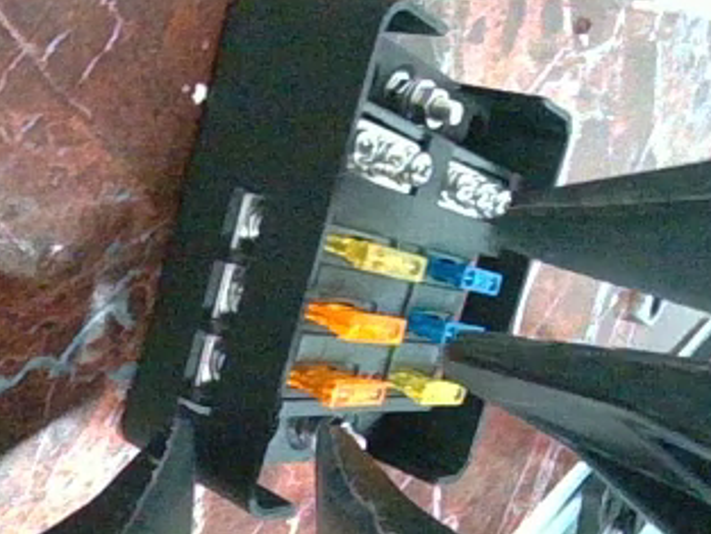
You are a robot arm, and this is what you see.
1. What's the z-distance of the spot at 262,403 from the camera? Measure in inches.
approximately 5.5in
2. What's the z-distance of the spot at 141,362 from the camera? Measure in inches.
approximately 6.1in
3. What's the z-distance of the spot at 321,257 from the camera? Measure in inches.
approximately 6.1in
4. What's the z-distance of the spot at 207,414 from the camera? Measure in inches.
approximately 5.7in
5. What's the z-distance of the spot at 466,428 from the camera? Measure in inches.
approximately 8.1in
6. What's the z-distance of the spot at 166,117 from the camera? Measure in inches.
approximately 5.9in
